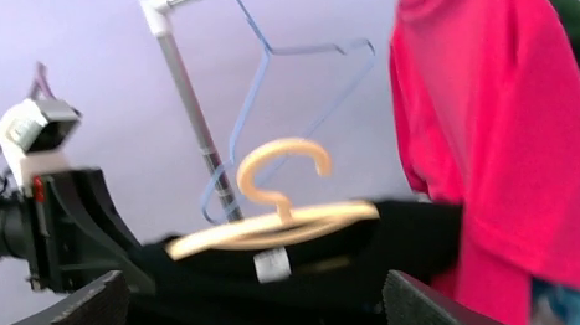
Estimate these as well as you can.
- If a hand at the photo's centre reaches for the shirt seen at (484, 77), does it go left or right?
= right
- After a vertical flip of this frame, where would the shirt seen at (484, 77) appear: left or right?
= right
